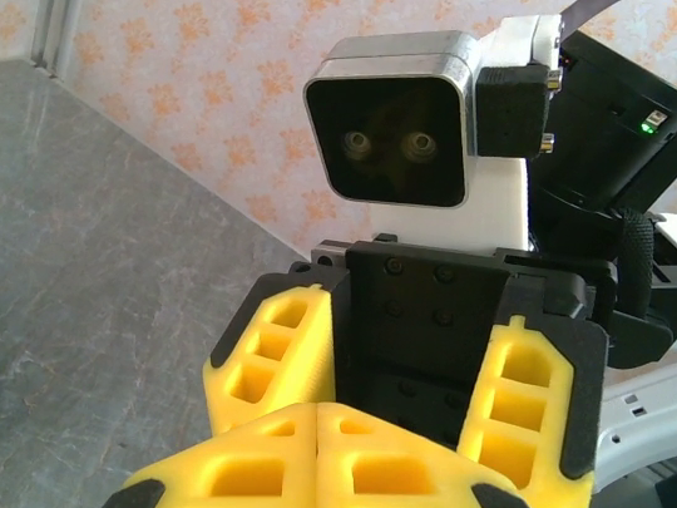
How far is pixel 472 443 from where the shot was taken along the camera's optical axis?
0.10 m

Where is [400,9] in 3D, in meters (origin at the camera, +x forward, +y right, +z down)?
(0.586, 0.074, -0.292)

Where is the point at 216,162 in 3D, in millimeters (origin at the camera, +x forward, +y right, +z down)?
(748, -189, -141)

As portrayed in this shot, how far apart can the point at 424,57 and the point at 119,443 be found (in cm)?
36.7

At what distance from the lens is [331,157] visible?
0.14 m

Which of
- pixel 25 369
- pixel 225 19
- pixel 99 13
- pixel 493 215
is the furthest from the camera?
pixel 99 13

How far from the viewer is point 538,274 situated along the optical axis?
0.14m

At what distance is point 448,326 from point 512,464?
2.27 inches

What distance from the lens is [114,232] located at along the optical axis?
20.64 inches

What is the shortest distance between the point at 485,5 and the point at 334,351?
538mm

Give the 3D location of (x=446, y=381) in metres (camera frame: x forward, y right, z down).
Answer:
(0.165, 0.035, 0.042)

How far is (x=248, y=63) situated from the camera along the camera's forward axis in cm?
66.7

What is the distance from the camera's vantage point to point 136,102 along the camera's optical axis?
743mm

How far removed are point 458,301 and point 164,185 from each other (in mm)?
557

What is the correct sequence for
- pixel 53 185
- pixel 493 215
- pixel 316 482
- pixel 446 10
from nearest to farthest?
pixel 316 482 → pixel 493 215 → pixel 53 185 → pixel 446 10

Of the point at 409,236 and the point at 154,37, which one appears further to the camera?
the point at 154,37

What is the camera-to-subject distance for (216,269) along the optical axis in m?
0.57

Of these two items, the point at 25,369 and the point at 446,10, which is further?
the point at 446,10

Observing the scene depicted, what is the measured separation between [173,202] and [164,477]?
1.933ft

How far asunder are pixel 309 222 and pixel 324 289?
60.0 cm

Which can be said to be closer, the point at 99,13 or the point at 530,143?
the point at 530,143

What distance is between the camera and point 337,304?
6.11 inches

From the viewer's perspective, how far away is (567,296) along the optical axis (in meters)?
0.13
